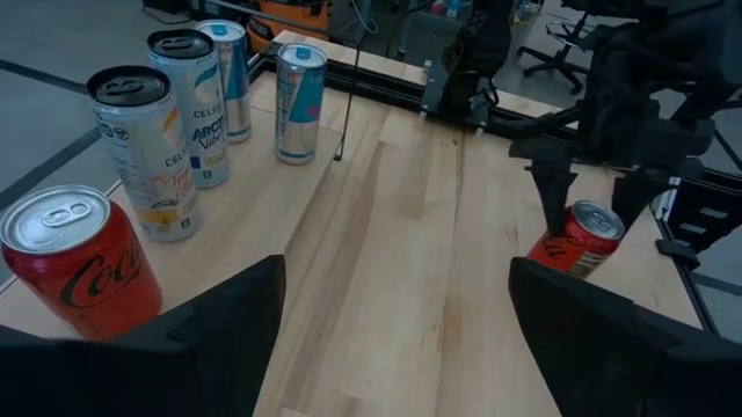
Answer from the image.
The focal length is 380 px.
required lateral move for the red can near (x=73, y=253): left
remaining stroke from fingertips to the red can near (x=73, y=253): 3.8 inches
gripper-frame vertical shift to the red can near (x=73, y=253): 1.6 inches down
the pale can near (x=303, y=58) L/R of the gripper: left
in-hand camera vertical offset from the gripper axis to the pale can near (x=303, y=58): 2.9 inches up
